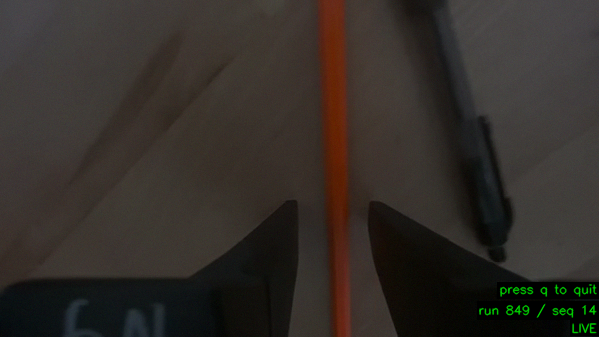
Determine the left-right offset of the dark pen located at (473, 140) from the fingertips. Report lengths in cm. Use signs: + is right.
5.1

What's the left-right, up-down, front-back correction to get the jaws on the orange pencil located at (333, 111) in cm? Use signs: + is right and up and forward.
(0.2, 3.7, 0.9)

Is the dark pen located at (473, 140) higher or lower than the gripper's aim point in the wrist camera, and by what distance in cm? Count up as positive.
2.7

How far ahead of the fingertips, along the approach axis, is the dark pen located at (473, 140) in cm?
0.7

